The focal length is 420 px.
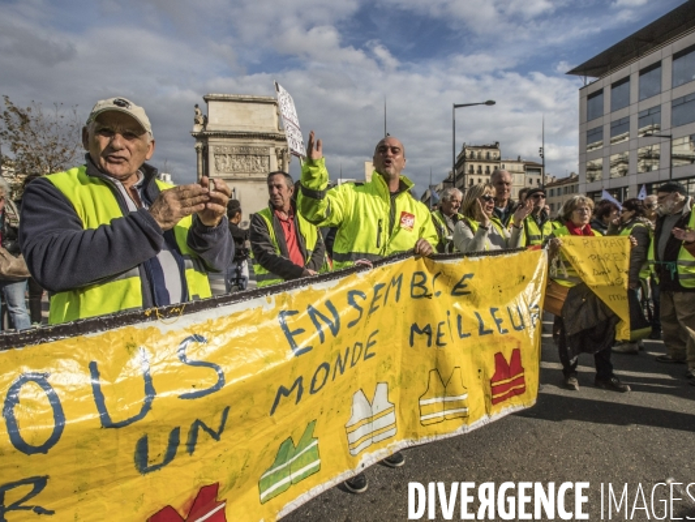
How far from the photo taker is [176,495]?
1.42m

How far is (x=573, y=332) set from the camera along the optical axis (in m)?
3.94

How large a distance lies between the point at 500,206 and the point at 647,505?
3.37 m

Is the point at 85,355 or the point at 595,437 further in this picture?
the point at 595,437

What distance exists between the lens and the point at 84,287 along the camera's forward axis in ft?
5.28

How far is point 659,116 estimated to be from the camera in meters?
37.4

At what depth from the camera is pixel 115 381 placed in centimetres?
128

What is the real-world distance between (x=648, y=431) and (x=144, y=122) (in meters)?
3.99

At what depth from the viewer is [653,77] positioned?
38.5 m

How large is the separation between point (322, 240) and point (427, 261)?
2.13 m

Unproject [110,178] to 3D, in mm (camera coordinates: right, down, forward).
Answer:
(-962, -336, 1744)

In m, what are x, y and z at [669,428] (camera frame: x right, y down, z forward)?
(2.53, 1.32, 3.29)

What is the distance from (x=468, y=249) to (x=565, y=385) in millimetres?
1827

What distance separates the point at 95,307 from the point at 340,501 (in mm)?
1744

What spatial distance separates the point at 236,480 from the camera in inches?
62.1

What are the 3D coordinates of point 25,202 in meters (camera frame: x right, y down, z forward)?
(-1.18, -0.21, 1.58)

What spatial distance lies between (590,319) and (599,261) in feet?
1.77

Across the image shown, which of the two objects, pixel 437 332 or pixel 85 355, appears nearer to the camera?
pixel 85 355

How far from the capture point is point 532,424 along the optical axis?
335 cm

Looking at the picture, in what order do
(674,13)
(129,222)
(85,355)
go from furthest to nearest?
(674,13) > (129,222) > (85,355)

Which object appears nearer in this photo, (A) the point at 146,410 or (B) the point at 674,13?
(A) the point at 146,410

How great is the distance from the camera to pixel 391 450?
2345 millimetres

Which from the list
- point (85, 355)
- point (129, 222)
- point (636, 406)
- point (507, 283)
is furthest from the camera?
point (636, 406)
